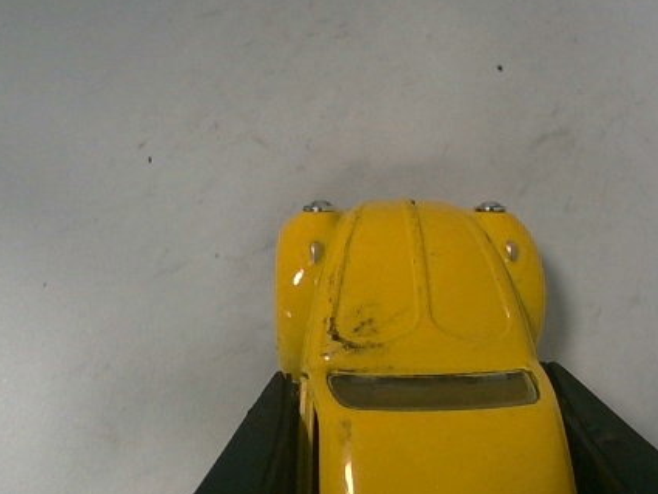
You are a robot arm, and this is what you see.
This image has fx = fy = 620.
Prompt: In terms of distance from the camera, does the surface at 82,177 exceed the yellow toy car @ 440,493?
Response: yes

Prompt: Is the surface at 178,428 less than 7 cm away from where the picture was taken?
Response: no

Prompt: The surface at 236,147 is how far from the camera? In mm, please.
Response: 135 mm.

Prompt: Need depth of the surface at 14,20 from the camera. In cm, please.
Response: Roughly 14.4 cm from the viewpoint.

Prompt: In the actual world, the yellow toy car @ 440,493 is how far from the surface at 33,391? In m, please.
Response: 0.082 m or so.

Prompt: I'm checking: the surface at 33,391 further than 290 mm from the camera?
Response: no

